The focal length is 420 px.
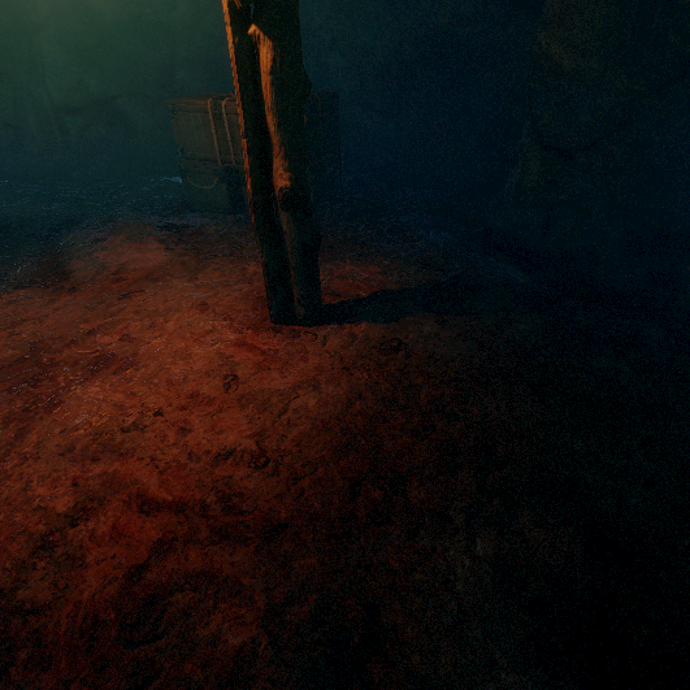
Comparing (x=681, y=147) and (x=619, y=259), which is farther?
(x=681, y=147)

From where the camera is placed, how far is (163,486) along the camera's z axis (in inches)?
107

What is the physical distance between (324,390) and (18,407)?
238 cm

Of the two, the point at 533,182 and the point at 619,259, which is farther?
the point at 533,182

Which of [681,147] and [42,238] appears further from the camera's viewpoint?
[42,238]

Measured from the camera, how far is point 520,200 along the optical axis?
5964 millimetres

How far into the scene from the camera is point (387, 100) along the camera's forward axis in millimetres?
8660

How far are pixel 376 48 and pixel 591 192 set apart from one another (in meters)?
5.29

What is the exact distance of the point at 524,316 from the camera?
4.27 m

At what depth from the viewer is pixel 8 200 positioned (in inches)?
318

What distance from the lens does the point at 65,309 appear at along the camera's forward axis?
459 cm

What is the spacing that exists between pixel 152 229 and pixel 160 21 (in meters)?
6.34

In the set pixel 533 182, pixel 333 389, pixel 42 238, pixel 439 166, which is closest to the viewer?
pixel 333 389

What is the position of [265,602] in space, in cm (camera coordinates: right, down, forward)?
(-40, 131, 216)

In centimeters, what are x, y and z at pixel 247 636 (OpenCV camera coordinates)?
(-46, 139, 203)

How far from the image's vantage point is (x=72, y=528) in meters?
2.53

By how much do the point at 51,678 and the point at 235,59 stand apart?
3728mm

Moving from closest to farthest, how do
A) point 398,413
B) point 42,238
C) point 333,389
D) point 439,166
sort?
point 398,413
point 333,389
point 42,238
point 439,166

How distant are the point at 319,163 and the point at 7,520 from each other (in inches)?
244

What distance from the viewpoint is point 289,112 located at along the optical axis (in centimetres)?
317

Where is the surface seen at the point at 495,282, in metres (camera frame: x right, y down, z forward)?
(1.79, -0.74, 4.81)

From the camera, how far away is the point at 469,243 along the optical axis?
5966mm

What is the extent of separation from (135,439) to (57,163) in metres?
9.24
